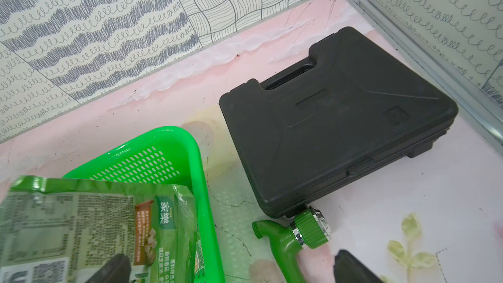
### In relation to the green plastic tap, is the green basket at (159, 157) right or left in the image?
Left.

### Does the black plastic tool case at (346, 112) measure under 100mm across?
No.

### Horizontal direction for moving the green basket at (159, 157) to the black plastic tool case at (346, 112)? (left/right)
Right.

### To place the green basket at (159, 157) at the black plastic tool case at (346, 112), would a person move it down or up in the picture?
Up.

### To head to the black plastic tool case at (346, 112), should the green plastic tap move down or up in the image?
Up.

